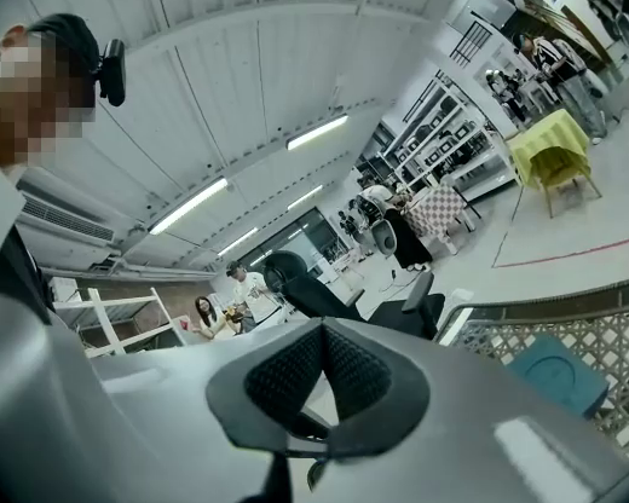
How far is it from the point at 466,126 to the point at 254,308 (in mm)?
4001

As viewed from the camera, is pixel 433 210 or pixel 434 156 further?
pixel 434 156

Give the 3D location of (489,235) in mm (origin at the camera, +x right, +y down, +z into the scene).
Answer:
(1960, -124, 1557)

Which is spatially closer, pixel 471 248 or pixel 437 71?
pixel 471 248

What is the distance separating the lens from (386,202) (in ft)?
7.147

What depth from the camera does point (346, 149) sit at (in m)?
4.398

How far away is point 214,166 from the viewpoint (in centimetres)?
223.0

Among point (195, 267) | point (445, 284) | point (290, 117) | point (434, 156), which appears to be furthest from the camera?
point (195, 267)

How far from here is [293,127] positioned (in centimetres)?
250.4

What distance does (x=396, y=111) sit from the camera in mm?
5502

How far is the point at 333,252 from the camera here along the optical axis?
4.693 meters

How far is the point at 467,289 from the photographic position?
4.239 feet

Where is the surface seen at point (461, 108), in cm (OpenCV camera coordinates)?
(209.8, -198.4, 165.8)

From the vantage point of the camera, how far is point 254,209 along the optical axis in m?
4.245

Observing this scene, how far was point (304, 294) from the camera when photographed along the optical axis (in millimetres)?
673

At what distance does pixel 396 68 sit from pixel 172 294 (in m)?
6.433

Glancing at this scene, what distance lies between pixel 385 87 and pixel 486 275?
3.900 metres

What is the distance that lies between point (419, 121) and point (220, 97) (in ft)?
10.324

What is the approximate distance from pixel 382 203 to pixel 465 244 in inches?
46.09

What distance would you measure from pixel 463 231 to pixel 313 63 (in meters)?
3.005

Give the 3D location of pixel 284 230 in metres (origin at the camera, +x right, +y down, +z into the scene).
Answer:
(-0.769, -0.539, 4.674)

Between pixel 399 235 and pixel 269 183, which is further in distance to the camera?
pixel 269 183

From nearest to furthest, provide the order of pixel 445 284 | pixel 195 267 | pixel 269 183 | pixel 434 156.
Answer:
pixel 445 284 < pixel 434 156 < pixel 269 183 < pixel 195 267
